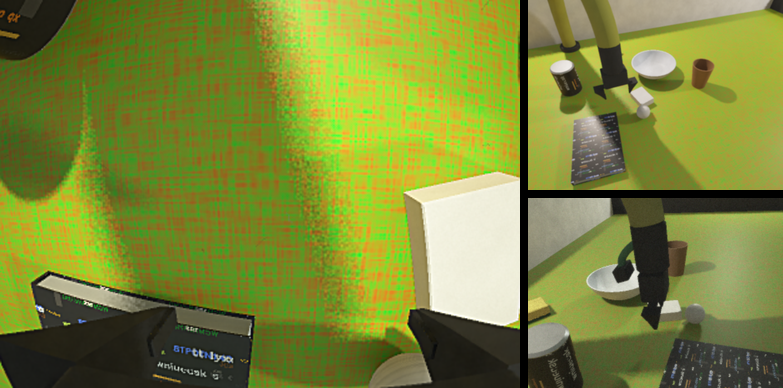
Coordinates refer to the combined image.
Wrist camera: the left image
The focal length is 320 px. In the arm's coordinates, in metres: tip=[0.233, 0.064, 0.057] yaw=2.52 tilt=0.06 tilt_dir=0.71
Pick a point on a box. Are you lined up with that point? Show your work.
Box: pixel (469, 246)
Going straight down, the gripper lands at: (294, 255)
Gap right in the image: about 0.072 m
Gap up in the image: about 0.013 m
Image right, in the arm's axes = (cos(yaw), sin(yaw)) = (cos(2.52), sin(2.52)) = (-0.813, 0.582)
Image up, in the arm's axes = (-sin(yaw), cos(yaw)) = (-0.582, -0.813)
Move = gap right * image right + gap up * image up = 0.072 * (-0.813, 0.582) + 0.013 * (-0.582, -0.813) = (-0.066, 0.031) m
Goal = tip + move = (0.233, 0.064) + (-0.066, 0.031) = (0.167, 0.095) m
Distance to move = sqrt((-0.066)^2 + 0.031^2) = 0.073 m
Lined up (within 0.02 m)? 0.073 >= 0.02, so no
